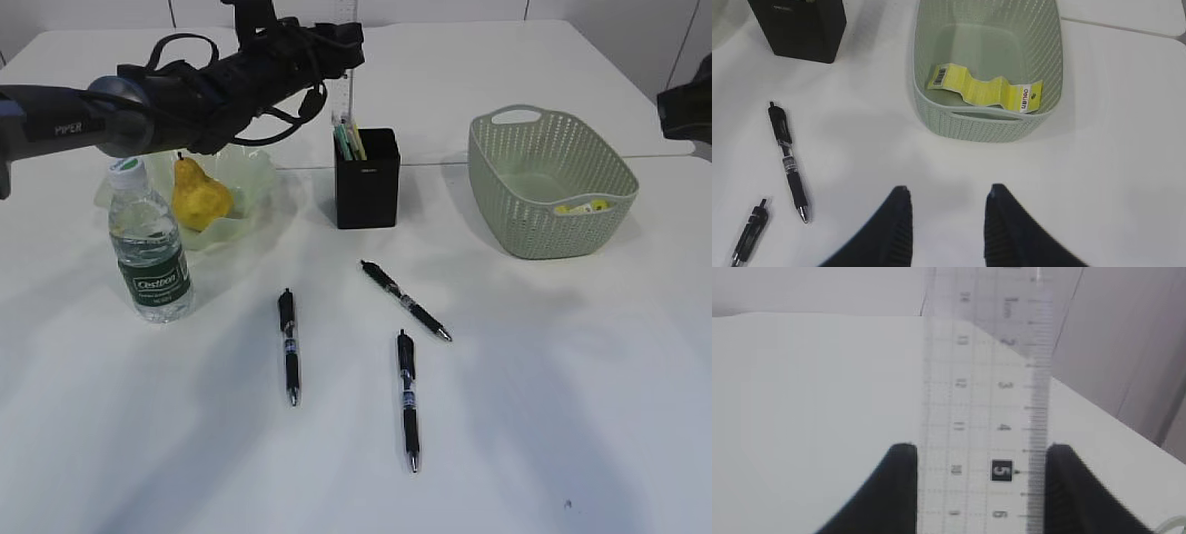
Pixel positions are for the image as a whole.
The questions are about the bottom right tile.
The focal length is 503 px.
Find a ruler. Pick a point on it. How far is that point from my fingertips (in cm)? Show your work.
Where the fingertips would meet: pixel (980, 481), depth: about 12.0 cm
Ruler: pixel (986, 427), depth: about 11.7 cm
Forward = object depth - fingertip depth = 11.7 - 12.0 = -0.3 cm
Right of the fingertips: about 0.1 cm
Down from the fingertips: about -1.3 cm
Total distance = sqrt(forward^2 + right^2 + down^2) = sqrt((-0.3)^2 + 0.1^2 + (-1.3)^2) = 1.3 cm
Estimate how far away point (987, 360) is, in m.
0.12
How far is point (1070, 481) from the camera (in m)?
0.10
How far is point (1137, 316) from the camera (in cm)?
134.6
